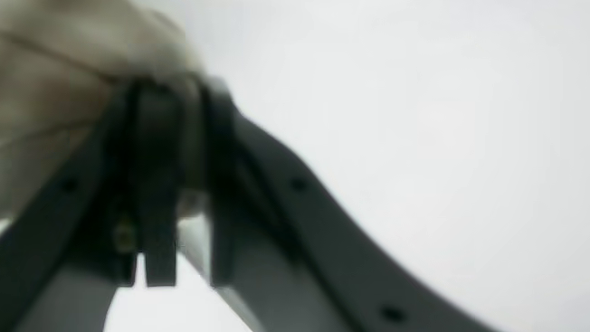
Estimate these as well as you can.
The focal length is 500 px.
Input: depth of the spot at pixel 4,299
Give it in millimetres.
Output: The spot at pixel 4,299 is at a depth of 56 millimeters.
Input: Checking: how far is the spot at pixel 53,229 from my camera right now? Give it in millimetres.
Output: From the lens, the spot at pixel 53,229 is about 69 millimeters away.
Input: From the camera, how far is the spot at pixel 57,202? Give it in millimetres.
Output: From the viewpoint of this photo, the spot at pixel 57,202 is 75 millimeters away.
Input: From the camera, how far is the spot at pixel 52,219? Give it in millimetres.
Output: The camera is separated from the spot at pixel 52,219 by 71 millimeters.
